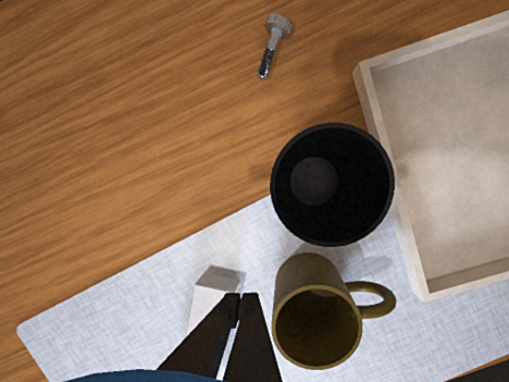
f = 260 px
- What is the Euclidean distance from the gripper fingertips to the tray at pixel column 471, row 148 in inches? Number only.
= 9.9
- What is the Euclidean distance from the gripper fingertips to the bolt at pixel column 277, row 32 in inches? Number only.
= 8.7
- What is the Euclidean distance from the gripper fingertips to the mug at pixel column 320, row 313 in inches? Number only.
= 5.8
